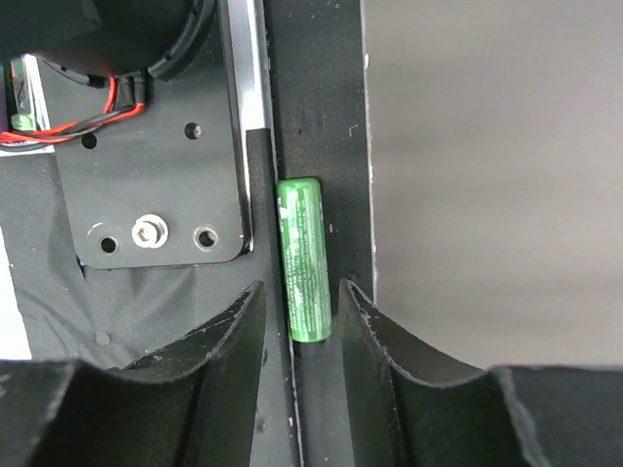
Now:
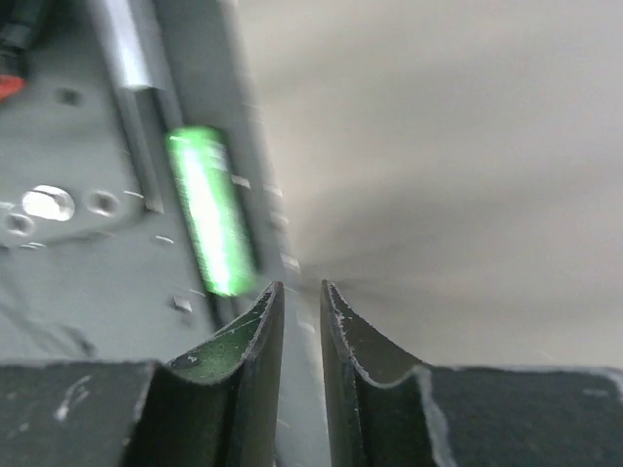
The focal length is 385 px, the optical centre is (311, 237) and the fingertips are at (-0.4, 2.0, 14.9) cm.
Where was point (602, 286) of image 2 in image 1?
out of view
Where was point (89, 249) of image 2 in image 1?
[175, 279]
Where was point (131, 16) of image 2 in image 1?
[258, 56]
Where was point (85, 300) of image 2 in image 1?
[160, 327]
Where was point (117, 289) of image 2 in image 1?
[197, 322]
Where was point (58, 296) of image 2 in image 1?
[131, 320]
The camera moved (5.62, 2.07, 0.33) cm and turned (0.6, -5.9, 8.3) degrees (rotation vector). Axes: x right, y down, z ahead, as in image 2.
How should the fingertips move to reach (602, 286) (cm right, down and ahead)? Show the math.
In image 1: out of view, so can't triangulate
Depth ~ 13.8 cm
Right of the camera ~ 10.6 cm
Down from the camera ~ 1.8 cm
Offset = (right, down, depth) - fingertips = (10.6, 1.8, 13.8) - (-0.4, 2.0, 14.9) = (11.0, -0.2, -1.1) cm
Is that point where the fingertips would close? no
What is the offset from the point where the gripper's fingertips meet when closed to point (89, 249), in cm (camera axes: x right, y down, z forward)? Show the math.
In image 1: (175, 279)
Lens distortion: small
Corrected for the turn = (175, 279) rotated by (-0.6, 5.9, -8.3) degrees = (225, 298)
Disparity in x = 225 - 89 = 136 px
Pixels from centre = 225 - 311 = -86 px
Depth = (focal length * move right - pixels from centre * move ahead) / disparity = (385 * 5.62 - (-86) * 0.33) / 136 = (2163.7 - (-28.38)) / 136 = 2192.08 / 136 = 16.1 cm
Right of the camera = (x - centre x) * depth / focal length = (89 - 311) * 16.1 / 385 = -9.3 cm
Down from the camera = (y - centre y) * depth / focal length = (249 - 237) * 16.1 / 385 = 0.5 cm
Offset = (right, down, depth) - fingertips = (-9.3, 0.5, 16.1) - (-0.4, 2.0, 14.9) = (-8.9, -1.5, 1.2) cm
Is that point where the fingertips would close? no
